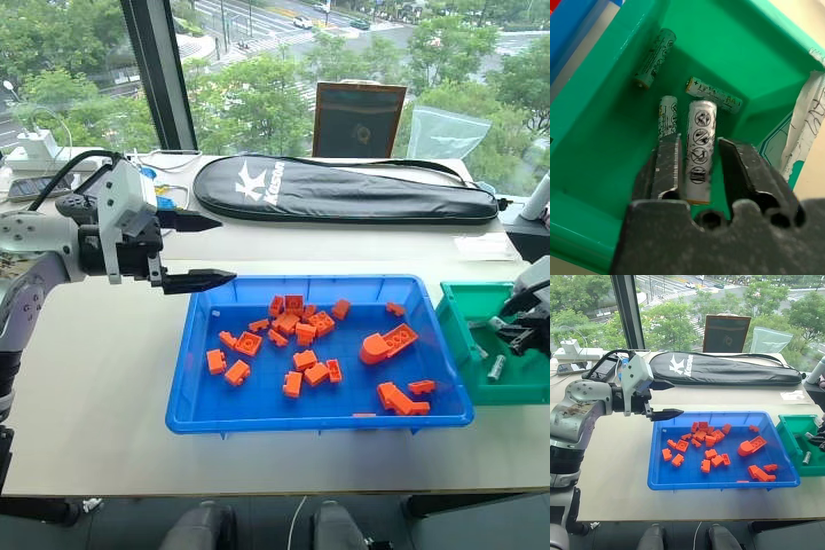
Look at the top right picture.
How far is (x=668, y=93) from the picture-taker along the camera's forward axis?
0.186 m

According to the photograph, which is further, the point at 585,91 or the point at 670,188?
the point at 585,91

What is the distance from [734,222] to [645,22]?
10.3 cm

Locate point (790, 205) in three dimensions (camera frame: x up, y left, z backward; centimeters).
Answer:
(-2.0, -3.1, -6.7)

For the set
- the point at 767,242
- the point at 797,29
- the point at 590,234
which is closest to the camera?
the point at 767,242

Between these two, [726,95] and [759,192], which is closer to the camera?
[759,192]

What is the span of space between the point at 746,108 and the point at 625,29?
0.133 meters

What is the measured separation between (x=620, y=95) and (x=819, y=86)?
0.132 metres

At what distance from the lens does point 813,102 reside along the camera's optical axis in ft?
0.436

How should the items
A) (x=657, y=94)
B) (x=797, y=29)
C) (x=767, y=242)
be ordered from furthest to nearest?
(x=657, y=94)
(x=797, y=29)
(x=767, y=242)

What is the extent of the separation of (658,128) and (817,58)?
0.114 meters

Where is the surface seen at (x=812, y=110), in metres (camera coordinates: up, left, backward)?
(0.016, -0.073, -0.132)

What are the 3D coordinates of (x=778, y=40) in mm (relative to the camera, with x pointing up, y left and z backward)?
(56, -53, -131)

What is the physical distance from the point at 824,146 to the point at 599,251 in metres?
0.244

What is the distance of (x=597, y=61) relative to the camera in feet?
0.312

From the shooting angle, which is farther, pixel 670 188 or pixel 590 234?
pixel 590 234

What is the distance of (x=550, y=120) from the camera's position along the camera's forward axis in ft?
0.280

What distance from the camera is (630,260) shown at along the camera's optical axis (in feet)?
0.159

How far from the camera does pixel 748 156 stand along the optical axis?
0.271 feet

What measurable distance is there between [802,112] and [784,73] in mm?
34

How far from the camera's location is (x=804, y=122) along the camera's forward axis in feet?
0.429

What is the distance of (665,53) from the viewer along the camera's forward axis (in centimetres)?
17.3

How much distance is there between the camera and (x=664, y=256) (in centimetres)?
4.9
